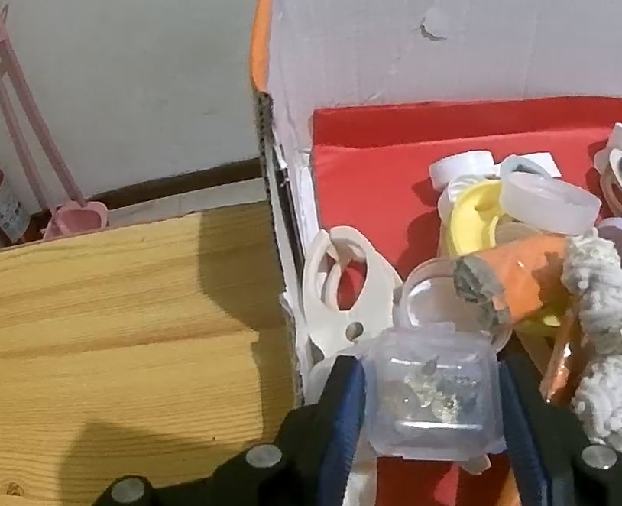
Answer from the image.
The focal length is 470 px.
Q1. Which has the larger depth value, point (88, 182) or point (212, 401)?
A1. The more distant is point (88, 182).

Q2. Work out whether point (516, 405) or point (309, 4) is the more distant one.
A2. Farther: point (309, 4)

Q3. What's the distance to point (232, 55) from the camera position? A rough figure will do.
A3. Close to 105 cm.

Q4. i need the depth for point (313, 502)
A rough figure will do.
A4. Approximately 7 cm.

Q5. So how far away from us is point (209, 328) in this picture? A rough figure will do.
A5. Roughly 21 cm.

